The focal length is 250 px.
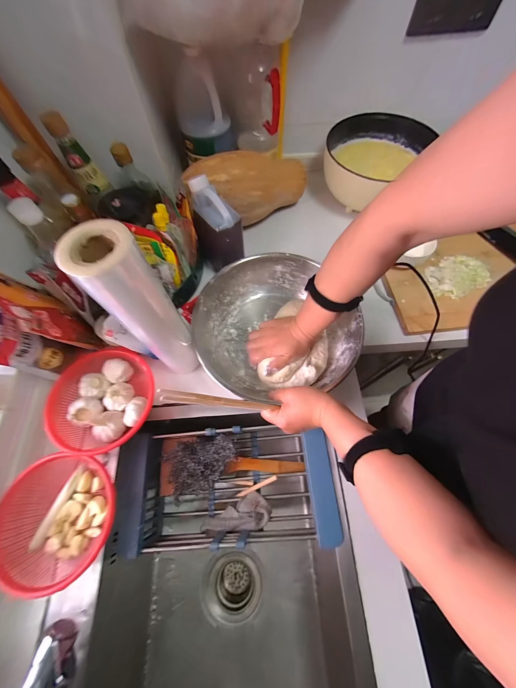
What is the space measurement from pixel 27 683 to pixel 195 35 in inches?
34.46

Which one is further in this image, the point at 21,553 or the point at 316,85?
the point at 316,85

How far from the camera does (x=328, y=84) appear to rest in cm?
57.3

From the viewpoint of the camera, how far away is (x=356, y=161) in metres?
0.64

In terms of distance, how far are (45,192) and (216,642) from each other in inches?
34.04

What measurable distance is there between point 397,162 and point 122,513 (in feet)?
3.27

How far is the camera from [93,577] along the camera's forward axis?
1.219ft

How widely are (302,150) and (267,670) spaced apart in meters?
1.15

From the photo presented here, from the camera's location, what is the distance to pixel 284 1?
38.1 cm

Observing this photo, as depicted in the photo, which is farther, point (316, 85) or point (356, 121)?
point (356, 121)

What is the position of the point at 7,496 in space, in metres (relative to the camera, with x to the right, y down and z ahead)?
(-0.370, 0.225, 0.363)

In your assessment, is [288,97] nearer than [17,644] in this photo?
No

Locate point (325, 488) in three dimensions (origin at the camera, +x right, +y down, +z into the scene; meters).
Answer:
(0.118, 0.253, 0.430)

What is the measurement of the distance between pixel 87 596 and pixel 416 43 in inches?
46.46

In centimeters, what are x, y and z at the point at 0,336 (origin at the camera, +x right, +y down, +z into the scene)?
(-36.3, -1.1, 34.7)

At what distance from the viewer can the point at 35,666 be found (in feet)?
0.94

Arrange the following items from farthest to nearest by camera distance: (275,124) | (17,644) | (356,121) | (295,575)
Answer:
(356,121) → (275,124) → (295,575) → (17,644)

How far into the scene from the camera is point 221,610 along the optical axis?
0.48m

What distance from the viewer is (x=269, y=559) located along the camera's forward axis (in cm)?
51.5

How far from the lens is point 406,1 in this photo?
0.47m

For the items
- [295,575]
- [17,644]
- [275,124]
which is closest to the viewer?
[17,644]

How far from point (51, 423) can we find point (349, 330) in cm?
54.0

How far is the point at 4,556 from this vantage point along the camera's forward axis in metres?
0.34
